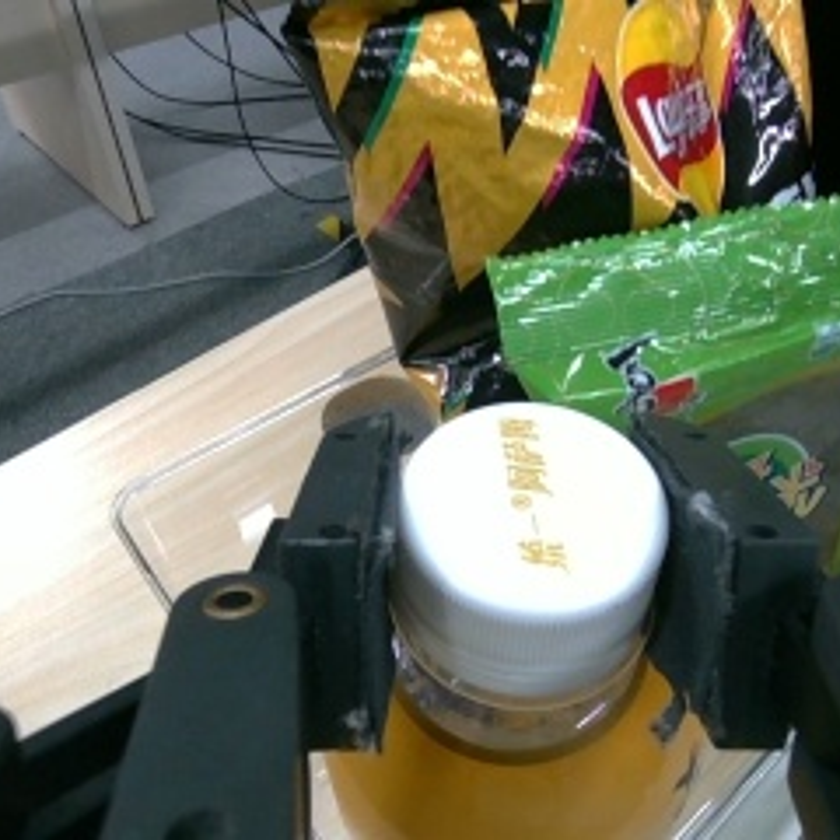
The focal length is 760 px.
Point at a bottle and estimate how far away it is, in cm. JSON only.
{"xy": [540, 729], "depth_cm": 8.1}
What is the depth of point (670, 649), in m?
0.086
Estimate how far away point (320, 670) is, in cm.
7.6
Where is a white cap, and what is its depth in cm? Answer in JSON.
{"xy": [530, 491], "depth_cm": 8.2}
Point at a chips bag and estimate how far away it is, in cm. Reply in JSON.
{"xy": [764, 323], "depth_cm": 16.3}
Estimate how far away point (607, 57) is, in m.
0.169
